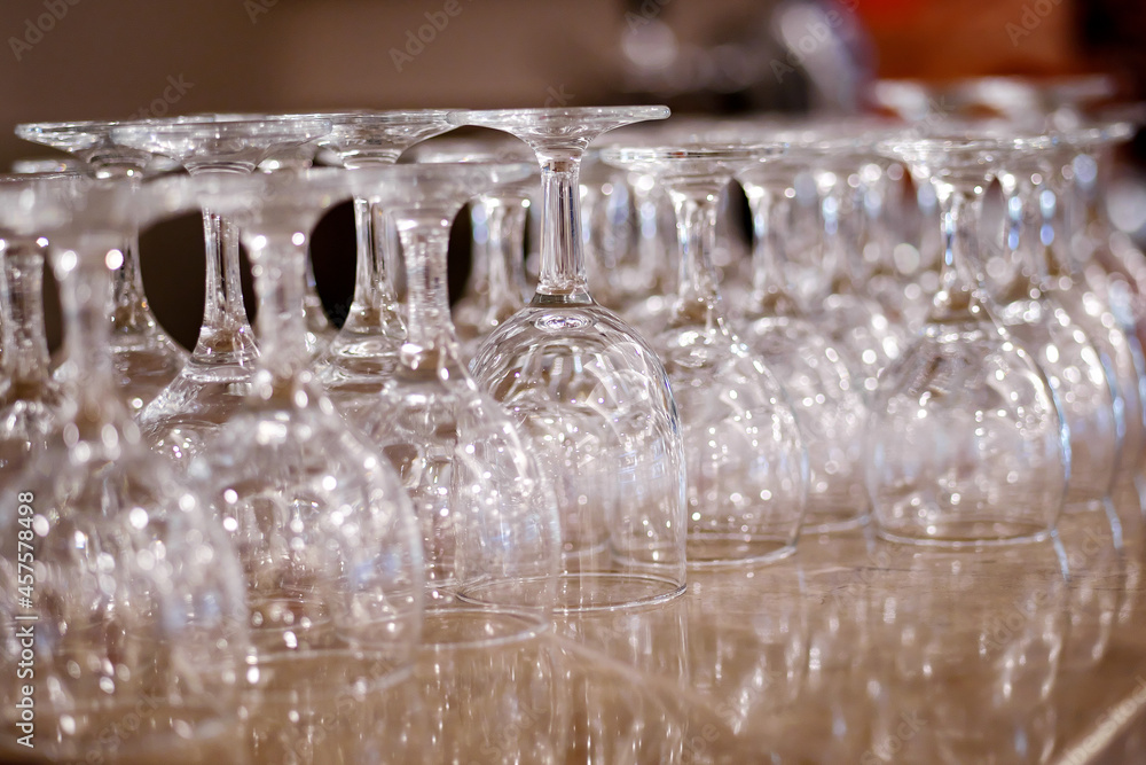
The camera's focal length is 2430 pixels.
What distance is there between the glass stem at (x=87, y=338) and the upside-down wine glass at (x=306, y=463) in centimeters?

8.9

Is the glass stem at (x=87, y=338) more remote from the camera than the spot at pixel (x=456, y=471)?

no

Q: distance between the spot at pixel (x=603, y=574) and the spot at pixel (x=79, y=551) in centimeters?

22.3

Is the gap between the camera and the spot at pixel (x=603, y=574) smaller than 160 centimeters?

yes

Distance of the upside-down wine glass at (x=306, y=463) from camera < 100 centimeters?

yes

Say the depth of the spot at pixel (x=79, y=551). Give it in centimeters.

79.5

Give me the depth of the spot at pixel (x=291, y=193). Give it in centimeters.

76.8

